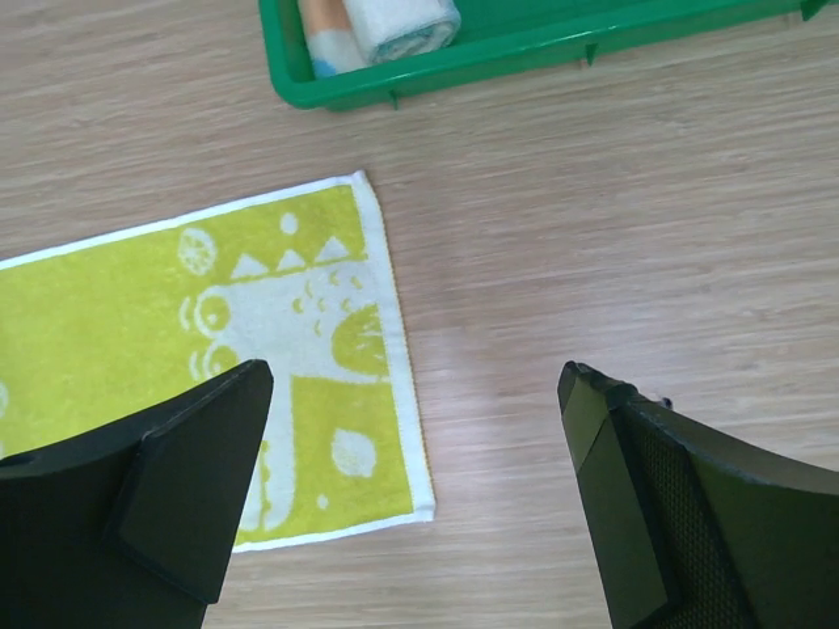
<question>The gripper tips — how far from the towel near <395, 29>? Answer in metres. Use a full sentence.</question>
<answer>Measured at the fingertips, my distance to the towel near <395, 29> is 0.224 m.</answer>
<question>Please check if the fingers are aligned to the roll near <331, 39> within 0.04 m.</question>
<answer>no</answer>
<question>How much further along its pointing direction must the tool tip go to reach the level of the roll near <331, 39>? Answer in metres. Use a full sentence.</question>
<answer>In the gripper's forward direction, the gap from the tips to the roll near <331, 39> measures 0.251 m.</answer>
